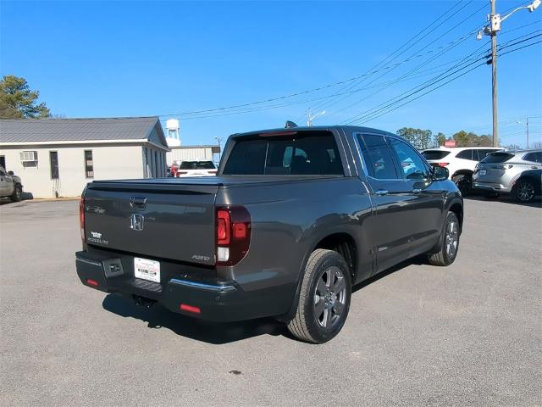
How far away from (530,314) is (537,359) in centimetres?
113

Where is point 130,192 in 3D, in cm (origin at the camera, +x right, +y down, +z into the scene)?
(-113, -9, 362)

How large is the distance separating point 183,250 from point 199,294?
1.18 feet

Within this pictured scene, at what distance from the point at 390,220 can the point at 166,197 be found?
7.91ft

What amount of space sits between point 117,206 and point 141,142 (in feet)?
68.9

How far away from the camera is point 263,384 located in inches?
122

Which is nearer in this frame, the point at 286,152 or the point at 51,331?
the point at 51,331

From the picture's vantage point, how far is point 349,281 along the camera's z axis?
13.2ft

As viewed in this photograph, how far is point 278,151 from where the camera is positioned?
4957 mm

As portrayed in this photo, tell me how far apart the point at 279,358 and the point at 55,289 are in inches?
131

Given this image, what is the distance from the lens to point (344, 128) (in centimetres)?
452

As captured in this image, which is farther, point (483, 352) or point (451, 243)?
point (451, 243)

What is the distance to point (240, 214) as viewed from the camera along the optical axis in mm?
2986

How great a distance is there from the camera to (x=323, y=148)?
4.59 m

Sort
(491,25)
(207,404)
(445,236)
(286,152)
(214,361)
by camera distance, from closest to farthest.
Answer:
1. (207,404)
2. (214,361)
3. (286,152)
4. (445,236)
5. (491,25)

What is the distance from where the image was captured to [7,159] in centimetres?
2361

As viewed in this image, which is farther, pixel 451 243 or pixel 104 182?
pixel 451 243

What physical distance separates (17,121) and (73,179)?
7.67 metres

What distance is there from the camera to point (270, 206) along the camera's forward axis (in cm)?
319

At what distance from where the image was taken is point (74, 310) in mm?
4656

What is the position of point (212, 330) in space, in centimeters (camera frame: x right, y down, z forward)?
(-53, 116, 409)

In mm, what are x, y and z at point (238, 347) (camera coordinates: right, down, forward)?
(-270, 1189, 3711)

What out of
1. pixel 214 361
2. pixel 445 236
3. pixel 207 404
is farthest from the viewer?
pixel 445 236
